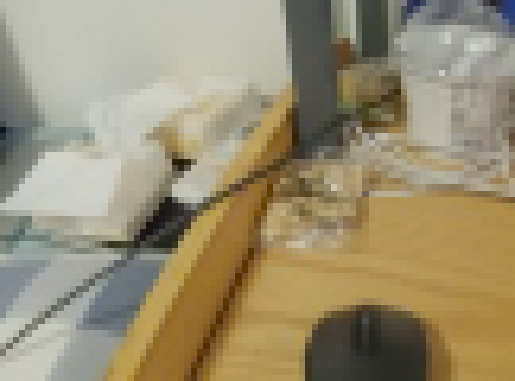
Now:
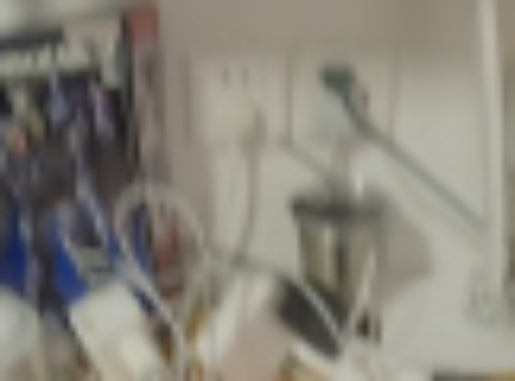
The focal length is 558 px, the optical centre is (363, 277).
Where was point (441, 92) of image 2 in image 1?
out of view
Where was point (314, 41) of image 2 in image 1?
out of view
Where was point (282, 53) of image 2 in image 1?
out of view
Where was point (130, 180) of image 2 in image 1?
out of view
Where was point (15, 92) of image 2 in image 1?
out of view
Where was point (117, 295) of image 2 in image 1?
out of view
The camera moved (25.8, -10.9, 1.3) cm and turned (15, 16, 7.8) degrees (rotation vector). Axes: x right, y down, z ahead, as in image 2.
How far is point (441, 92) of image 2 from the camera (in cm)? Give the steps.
In image 1: out of view, so can't triangulate
Estimated depth: about 48.5 cm
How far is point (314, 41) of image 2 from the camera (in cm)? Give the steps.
In image 1: out of view, so can't triangulate
Estimated depth: about 45.4 cm
